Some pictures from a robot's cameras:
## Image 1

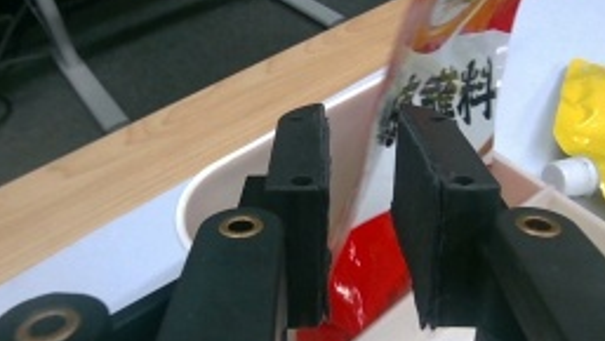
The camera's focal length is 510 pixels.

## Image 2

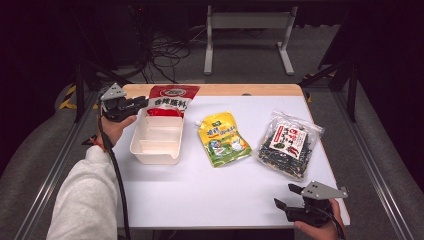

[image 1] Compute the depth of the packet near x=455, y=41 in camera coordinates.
It's 166 millimetres away.
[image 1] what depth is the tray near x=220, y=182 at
About 172 millimetres from the camera.
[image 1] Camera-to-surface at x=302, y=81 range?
Roughly 402 millimetres.
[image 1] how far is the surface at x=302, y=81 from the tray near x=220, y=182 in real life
Close to 243 millimetres.
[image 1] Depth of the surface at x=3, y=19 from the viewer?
Estimated at 1669 millimetres.
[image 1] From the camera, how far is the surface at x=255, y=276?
67 millimetres.
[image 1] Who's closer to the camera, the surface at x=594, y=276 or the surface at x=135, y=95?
Should be the surface at x=594, y=276.
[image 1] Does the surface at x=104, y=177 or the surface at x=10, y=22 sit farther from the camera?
Looks like the surface at x=10, y=22.
